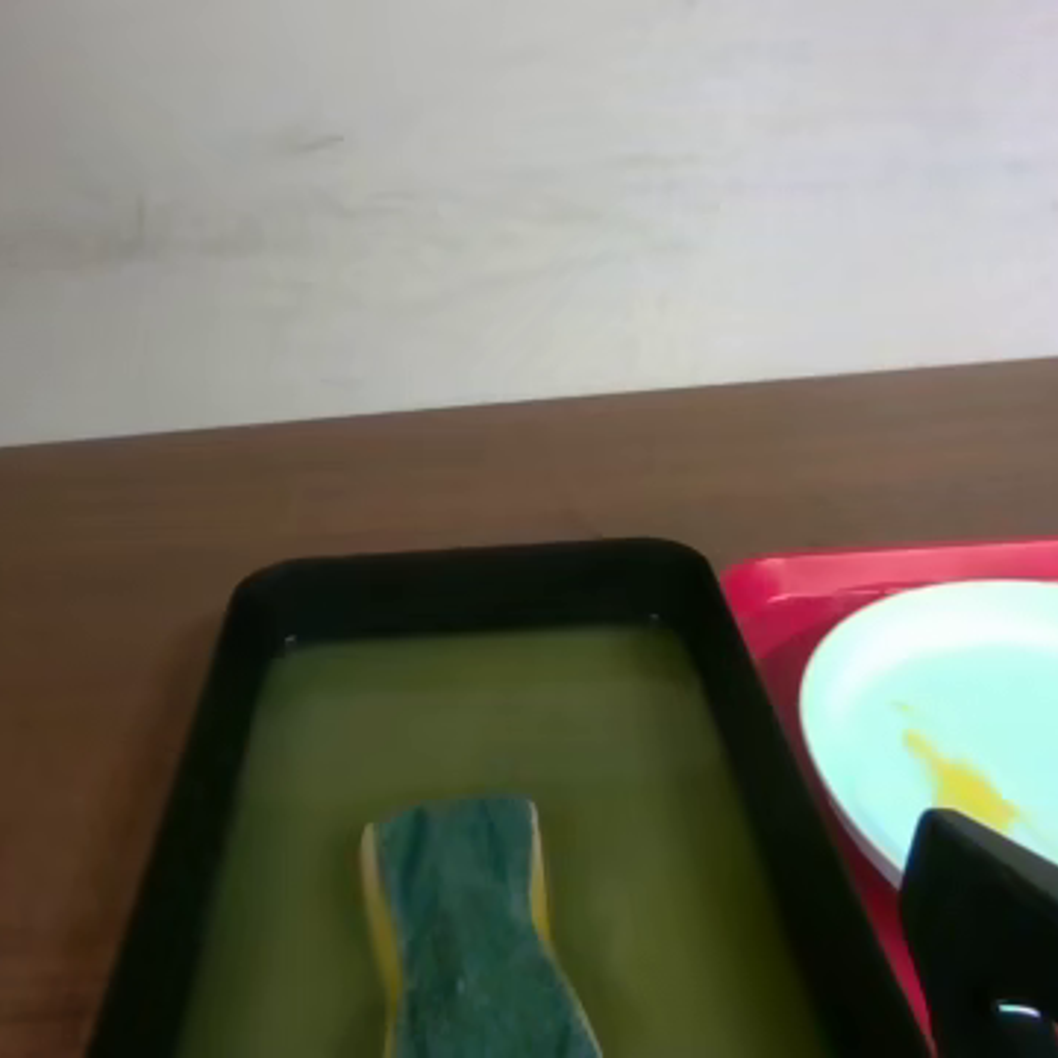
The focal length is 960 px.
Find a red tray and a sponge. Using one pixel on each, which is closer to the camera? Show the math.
Red tray: at (794, 592), depth: about 41.1 cm
Sponge: at (480, 997), depth: about 23.3 cm
Depths: 23.3 < 41.1
Answer: sponge
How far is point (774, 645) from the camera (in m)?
0.385
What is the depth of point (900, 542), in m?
0.451
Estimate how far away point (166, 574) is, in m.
0.476
